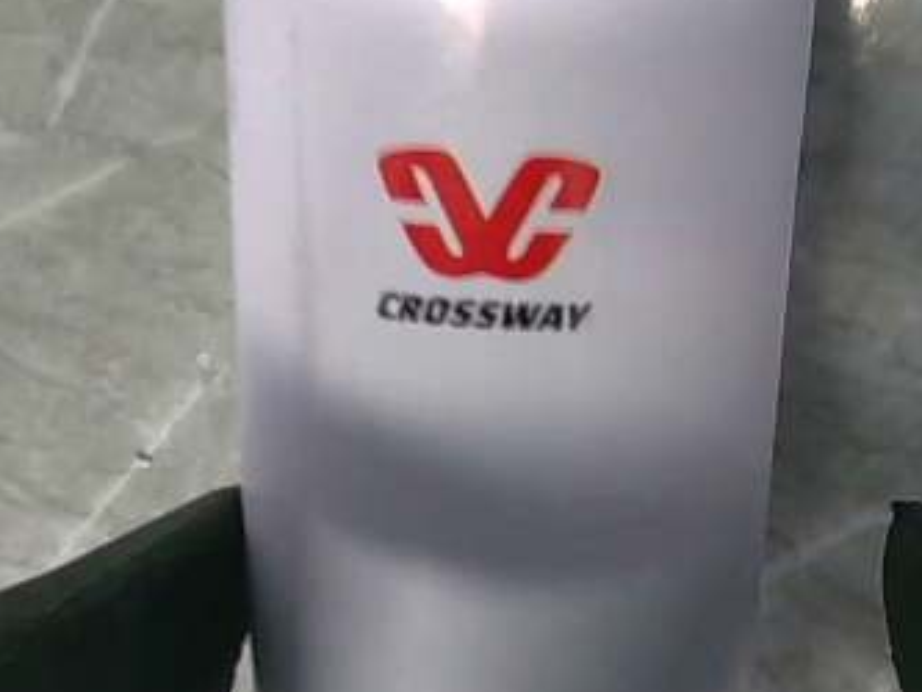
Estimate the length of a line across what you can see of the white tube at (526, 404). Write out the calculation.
Physical size ≈ 5.8 cm
Edges: (245, 404), (773, 404)
Size in pixels = 773 − 245 = 528 px
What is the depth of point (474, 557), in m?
0.109
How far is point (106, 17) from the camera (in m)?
0.176
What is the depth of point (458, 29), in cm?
9.5
